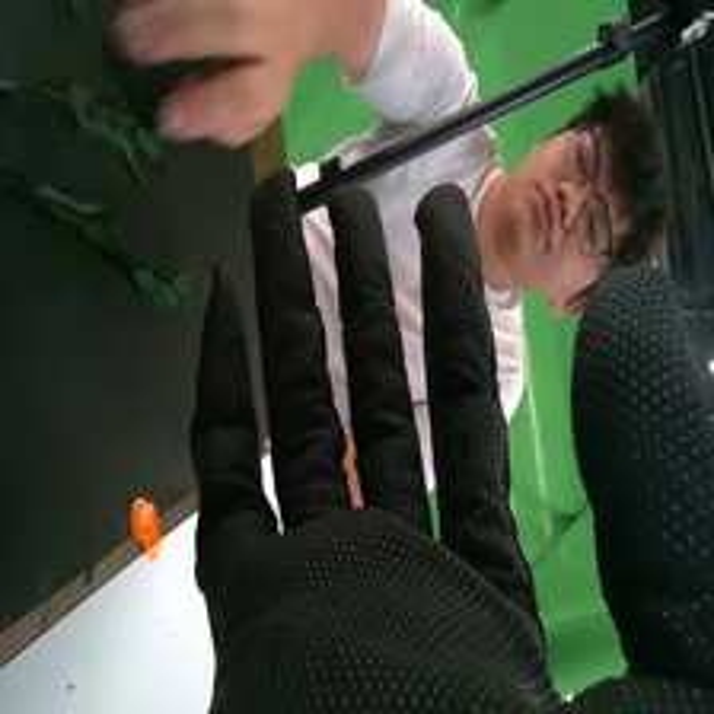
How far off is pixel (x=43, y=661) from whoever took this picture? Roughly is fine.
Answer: 0.14 m, roughly.
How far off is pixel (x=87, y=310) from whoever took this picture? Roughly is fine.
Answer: 0.17 m, roughly.
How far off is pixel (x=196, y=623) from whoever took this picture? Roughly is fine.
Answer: 0.22 m, roughly.
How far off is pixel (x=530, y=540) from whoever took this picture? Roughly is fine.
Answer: 1.32 m, roughly.
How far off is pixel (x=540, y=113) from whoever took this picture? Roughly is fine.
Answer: 1.35 m, roughly.
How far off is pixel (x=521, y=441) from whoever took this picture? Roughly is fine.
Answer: 1.35 m, roughly.
